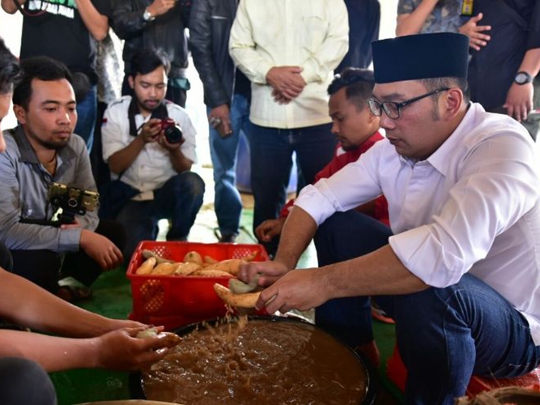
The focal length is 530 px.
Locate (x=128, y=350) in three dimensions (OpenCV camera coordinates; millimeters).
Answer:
(-365, 380, 1354)

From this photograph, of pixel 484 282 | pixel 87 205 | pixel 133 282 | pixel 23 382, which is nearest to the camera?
pixel 23 382

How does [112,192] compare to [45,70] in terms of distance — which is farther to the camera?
[112,192]

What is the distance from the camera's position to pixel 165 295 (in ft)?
6.76

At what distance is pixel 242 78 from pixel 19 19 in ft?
8.23

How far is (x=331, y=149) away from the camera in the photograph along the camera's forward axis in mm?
3007

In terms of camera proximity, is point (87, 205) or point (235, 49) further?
point (235, 49)

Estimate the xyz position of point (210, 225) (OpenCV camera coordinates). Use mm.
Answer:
(-418, 163, 3723)

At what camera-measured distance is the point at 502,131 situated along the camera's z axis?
4.93 ft

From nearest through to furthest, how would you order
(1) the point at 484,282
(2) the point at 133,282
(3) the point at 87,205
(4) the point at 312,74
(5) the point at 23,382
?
(5) the point at 23,382 < (1) the point at 484,282 < (2) the point at 133,282 < (3) the point at 87,205 < (4) the point at 312,74

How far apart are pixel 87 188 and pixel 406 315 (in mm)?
1828

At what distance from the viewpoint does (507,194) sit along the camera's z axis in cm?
134

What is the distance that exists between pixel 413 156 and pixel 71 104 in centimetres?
159

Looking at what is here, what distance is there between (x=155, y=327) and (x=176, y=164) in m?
1.70

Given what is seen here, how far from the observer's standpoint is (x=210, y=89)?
3.19m

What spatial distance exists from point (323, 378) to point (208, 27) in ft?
7.54

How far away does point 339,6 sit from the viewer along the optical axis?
2.90m

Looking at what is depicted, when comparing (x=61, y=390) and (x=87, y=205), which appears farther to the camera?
(x=87, y=205)

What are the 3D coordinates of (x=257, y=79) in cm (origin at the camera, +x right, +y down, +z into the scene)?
(-7, -68, 290)

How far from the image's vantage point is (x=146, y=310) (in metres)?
2.08

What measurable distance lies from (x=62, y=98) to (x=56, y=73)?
0.12 metres

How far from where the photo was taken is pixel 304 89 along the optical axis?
291cm

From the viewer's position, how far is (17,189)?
7.47 feet
